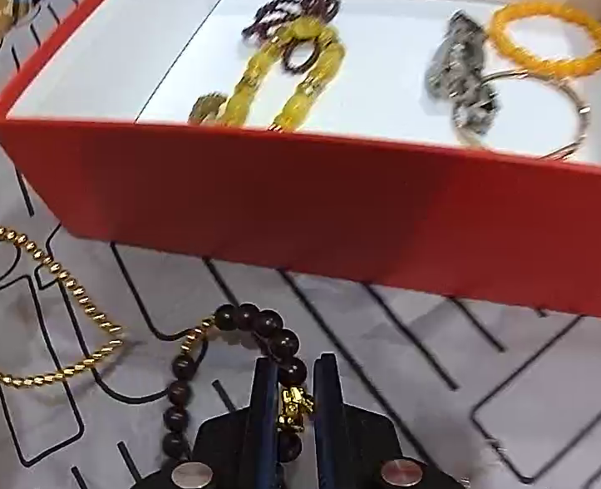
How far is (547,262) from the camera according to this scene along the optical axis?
125mm

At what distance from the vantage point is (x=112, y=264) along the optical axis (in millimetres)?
184

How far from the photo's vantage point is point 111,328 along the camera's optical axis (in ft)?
0.552

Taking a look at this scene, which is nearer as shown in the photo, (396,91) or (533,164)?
(533,164)

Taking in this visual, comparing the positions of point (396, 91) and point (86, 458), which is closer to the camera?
point (86, 458)

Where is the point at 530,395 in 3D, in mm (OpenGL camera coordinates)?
(67, -44, -134)

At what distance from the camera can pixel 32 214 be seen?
0.206m

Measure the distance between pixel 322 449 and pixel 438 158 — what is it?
2.48 inches

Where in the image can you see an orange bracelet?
(549, 37)

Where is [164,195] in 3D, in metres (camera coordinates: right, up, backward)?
(-0.040, 0.014, -0.149)

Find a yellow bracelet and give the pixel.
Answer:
[287,80]

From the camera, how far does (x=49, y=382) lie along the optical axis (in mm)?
158

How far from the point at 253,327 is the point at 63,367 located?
0.234 feet

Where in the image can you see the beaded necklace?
[94, 329]

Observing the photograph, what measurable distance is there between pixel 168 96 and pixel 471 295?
0.165 metres

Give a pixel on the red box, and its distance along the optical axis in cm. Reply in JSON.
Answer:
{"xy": [377, 221], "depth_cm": 13.1}

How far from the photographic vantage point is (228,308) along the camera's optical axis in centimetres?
15.9

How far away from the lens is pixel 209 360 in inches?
6.20

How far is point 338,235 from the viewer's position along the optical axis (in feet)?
0.469

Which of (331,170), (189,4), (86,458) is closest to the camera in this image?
(331,170)

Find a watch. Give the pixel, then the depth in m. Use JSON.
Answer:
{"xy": [460, 80], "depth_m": 0.197}
